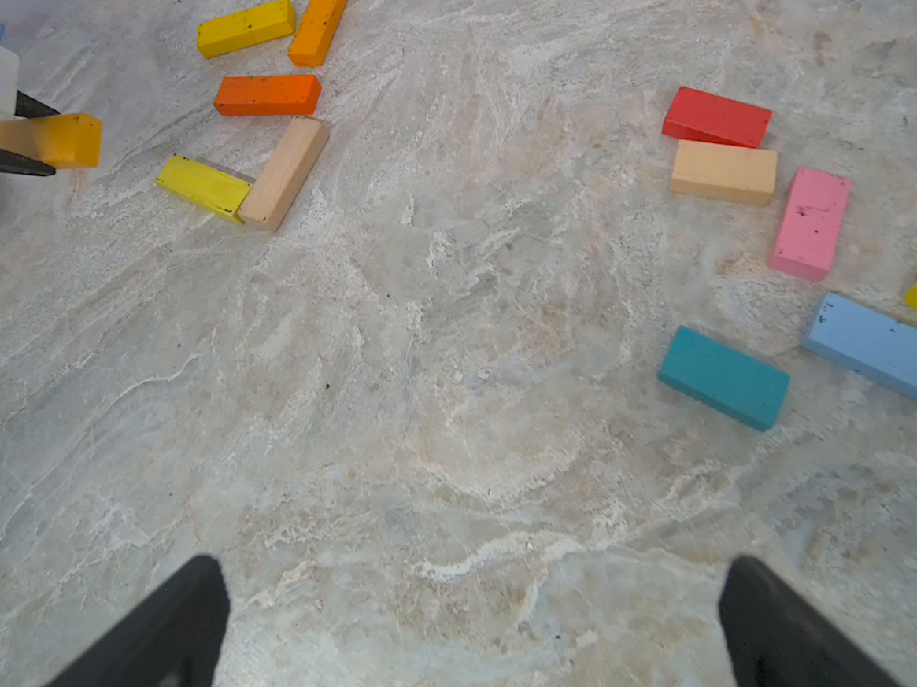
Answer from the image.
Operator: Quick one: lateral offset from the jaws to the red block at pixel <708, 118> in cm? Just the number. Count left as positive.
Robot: -15
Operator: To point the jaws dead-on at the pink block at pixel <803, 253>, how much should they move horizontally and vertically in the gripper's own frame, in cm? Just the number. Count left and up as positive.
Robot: -18, -3
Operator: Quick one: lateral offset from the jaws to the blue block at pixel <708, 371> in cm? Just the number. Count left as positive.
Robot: -12
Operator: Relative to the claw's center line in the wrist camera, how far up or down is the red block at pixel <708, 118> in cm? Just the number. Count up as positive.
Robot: 2
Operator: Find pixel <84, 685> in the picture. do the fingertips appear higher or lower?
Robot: higher
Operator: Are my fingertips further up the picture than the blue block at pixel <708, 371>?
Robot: no
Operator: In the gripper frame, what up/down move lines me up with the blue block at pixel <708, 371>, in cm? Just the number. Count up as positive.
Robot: -8
